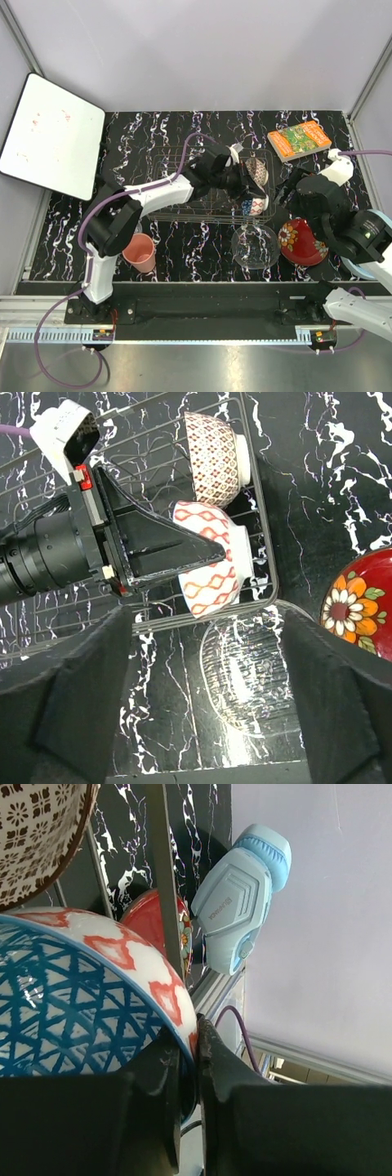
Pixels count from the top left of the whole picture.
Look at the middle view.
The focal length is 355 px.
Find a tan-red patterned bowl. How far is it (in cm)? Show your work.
Position in the image: (218, 459)
Edges: (214, 418), (225, 505)
Apparent size = √((225 − 214)² + (505 − 418)²) = 88 px
Real size ≈ 8.9 cm
Distance from the camera = focal length × real size ÷ apparent size = 355 × 8.9 ÷ 88 = 35.9 cm
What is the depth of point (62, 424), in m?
0.273
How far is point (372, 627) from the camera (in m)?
0.369
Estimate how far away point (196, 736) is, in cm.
42.9
